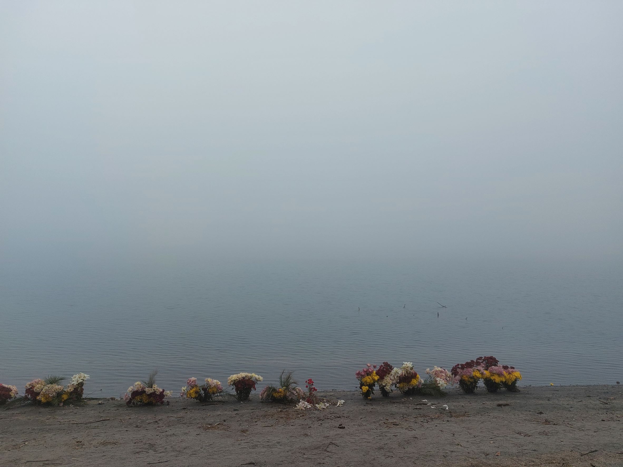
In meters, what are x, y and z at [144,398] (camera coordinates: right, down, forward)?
(-3.74, 3.69, 9.99)

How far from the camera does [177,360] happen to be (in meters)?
18.5

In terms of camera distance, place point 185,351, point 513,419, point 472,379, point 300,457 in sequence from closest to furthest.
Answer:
point 300,457, point 513,419, point 472,379, point 185,351

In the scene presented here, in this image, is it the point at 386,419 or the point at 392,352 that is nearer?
the point at 386,419

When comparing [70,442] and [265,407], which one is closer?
[70,442]

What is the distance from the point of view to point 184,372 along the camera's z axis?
1673 cm

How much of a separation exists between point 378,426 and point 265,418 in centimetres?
226

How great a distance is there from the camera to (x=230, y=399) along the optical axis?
35.4ft

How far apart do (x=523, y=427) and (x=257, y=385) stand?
8625mm

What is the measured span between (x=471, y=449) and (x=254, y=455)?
11.0ft

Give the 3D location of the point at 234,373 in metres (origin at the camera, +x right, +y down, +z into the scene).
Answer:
(-2.69, 4.92, 15.64)

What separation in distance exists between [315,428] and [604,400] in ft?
22.4

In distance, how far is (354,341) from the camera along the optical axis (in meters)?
22.9

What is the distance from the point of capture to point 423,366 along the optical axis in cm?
1767

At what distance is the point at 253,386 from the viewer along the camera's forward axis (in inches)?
414

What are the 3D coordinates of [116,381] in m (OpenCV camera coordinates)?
(-6.70, 5.10, 15.34)

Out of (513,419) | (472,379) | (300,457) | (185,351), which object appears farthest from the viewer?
(185,351)

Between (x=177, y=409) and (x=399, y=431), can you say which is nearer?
(x=399, y=431)

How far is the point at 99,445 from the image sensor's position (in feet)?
24.1

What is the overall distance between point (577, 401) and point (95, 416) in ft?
34.2

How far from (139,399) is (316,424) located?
14.0 ft

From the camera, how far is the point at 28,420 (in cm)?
890

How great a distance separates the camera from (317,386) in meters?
14.7
